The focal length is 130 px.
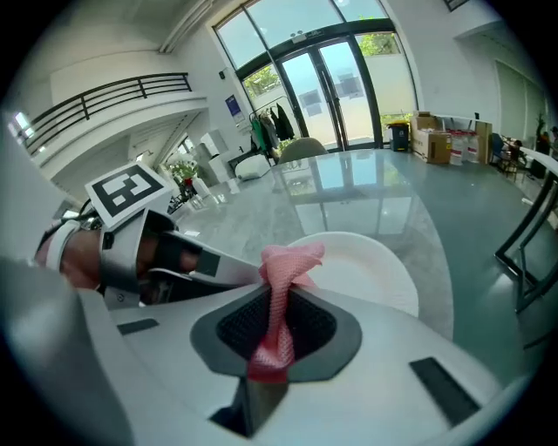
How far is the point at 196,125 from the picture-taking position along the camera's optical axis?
9.817 feet

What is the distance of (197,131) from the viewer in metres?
3.115

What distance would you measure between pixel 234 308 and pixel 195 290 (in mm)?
66

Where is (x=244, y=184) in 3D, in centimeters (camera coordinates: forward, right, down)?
(53.4, -14.8, -14.9)

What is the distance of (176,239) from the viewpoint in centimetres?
8.8

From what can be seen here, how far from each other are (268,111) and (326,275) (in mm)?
3267

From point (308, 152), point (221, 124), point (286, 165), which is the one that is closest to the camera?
point (286, 165)

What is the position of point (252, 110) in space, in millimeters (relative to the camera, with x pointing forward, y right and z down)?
(2501, -630, -2553)

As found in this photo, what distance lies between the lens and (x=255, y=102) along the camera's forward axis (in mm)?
2462

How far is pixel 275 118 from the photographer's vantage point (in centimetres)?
229.6

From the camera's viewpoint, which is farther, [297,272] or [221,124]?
[221,124]

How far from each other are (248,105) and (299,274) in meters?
3.614

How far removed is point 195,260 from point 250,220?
18.4 centimetres

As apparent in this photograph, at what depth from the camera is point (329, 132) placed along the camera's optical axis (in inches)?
100.06

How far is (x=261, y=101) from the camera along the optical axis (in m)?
2.422

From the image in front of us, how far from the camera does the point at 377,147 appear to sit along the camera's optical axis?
2349 millimetres

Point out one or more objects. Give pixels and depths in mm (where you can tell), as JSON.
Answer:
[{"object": "plate", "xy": [367, 270], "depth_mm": 116}, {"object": "pink mesh cloth", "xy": [283, 280]}]
